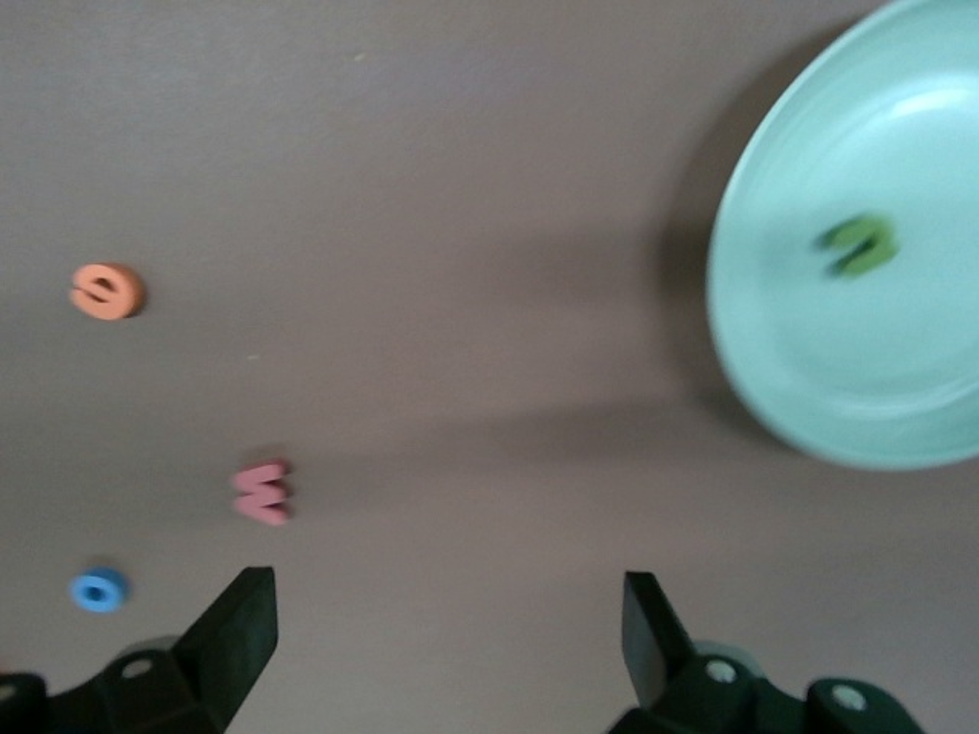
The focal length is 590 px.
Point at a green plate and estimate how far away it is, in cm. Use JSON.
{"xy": [845, 268], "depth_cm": 25.9}
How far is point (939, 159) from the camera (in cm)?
24.7
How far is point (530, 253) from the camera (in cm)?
26.6
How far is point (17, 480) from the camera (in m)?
0.305
